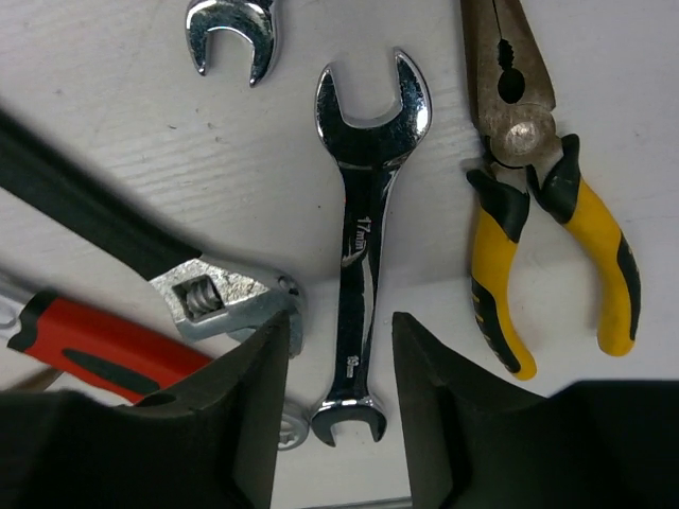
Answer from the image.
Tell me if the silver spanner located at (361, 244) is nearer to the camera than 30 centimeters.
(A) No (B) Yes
(B)

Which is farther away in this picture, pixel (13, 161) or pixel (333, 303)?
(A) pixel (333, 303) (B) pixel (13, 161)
(A)

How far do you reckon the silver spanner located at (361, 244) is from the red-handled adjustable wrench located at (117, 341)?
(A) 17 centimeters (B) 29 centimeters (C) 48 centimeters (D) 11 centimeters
(D)

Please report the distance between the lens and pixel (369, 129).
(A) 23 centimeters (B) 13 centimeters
(B)

